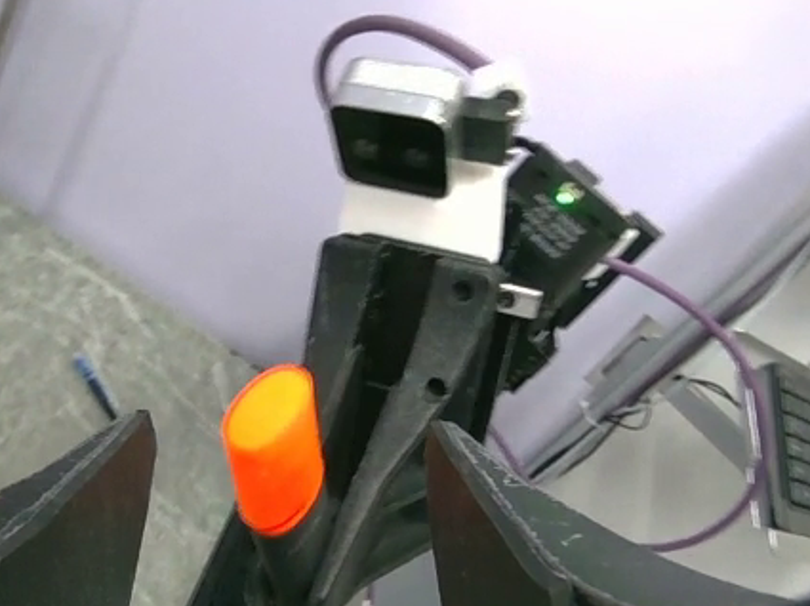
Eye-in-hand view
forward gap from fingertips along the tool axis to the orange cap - 1.1 centimetres
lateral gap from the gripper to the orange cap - left: 0.5 centimetres
